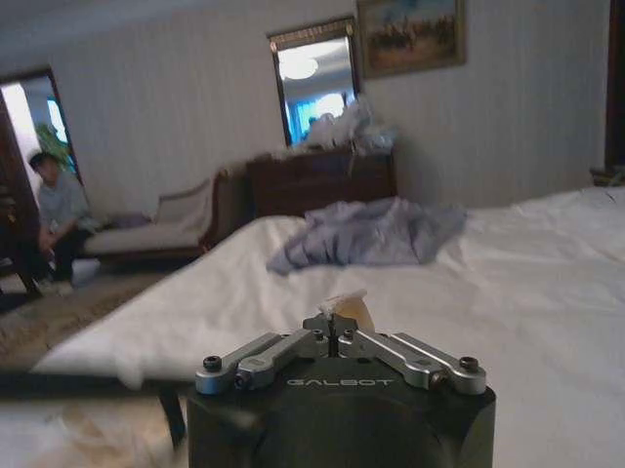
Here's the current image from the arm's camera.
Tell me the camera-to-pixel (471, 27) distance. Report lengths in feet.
approx. 9.5ft

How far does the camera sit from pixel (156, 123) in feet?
approx. 12.2ft

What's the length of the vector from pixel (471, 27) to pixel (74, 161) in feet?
approx. 13.1ft

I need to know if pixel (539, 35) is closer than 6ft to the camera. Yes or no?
no

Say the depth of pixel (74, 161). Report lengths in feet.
approx. 13.3ft

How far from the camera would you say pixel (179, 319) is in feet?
approx. 2.4ft

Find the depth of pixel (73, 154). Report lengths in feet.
approx. 13.2ft

